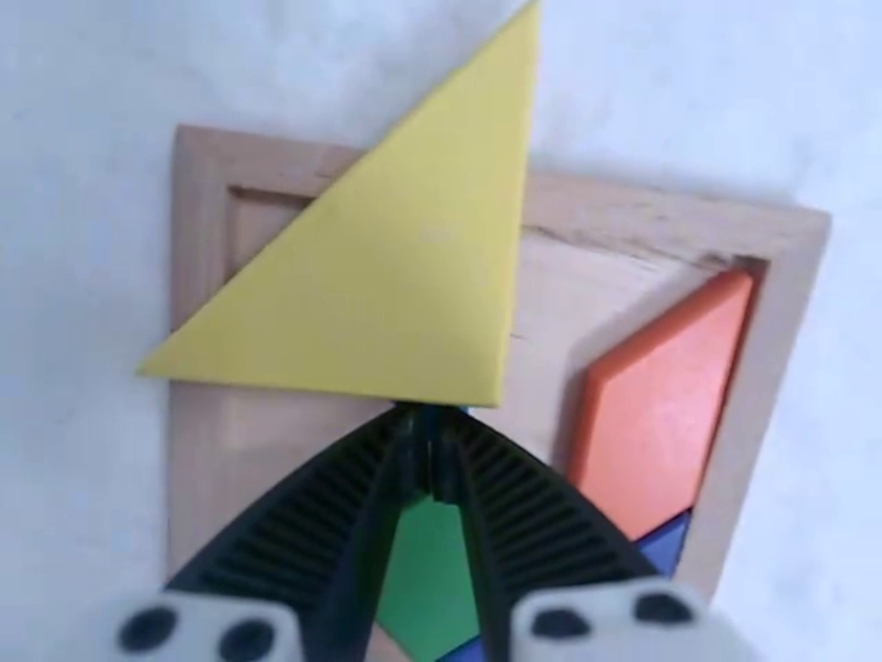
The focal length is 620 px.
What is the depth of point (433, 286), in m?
0.112
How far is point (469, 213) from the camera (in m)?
0.110
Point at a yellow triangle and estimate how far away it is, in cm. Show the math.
Position in the image: (381, 295)
Edges: (334, 183), (503, 363)
Size in pixels = sqrt((503 - 334)^2 + (363 - 183)^2) = 247 px
Real size: about 4.4 cm
Depth = focal length * real size / size in pixels = 620 * 4.4 / 247 = 11.0 cm
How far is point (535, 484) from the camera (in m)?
0.101
